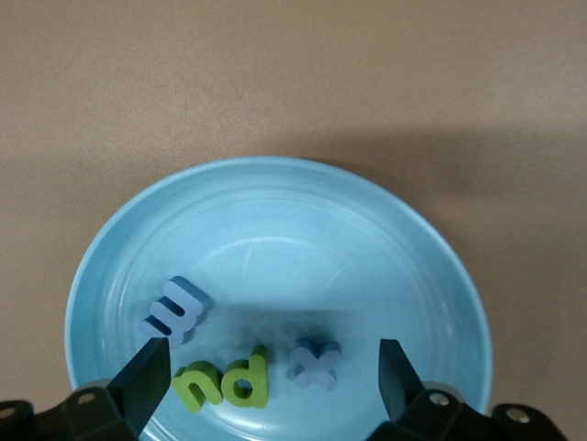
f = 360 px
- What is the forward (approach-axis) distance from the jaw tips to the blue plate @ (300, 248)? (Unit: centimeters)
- Approx. 1.4 centimeters.
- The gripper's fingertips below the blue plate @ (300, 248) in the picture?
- Yes.
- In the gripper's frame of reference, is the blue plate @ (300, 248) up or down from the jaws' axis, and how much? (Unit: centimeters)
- The gripper should go 4.9 centimeters up.
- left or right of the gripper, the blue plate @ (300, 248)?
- Should be right.
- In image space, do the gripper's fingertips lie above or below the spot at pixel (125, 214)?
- In the camera image, the gripper's fingertips are below the spot at pixel (125, 214).
